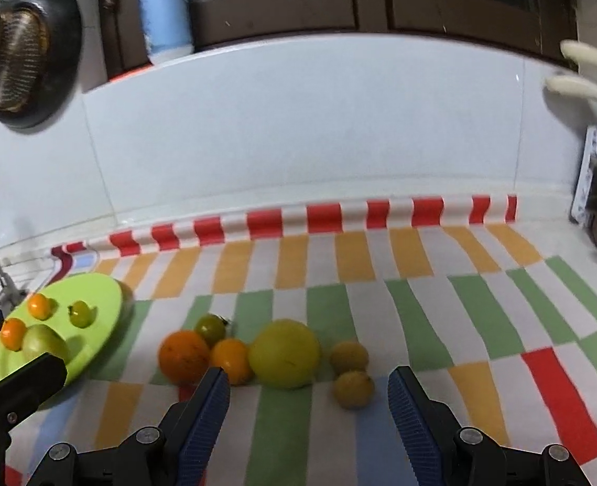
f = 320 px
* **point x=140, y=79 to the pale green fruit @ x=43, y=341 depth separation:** 11.6 cm
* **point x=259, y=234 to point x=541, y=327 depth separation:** 19.0 cm
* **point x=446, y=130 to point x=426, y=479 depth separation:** 30.6 cm
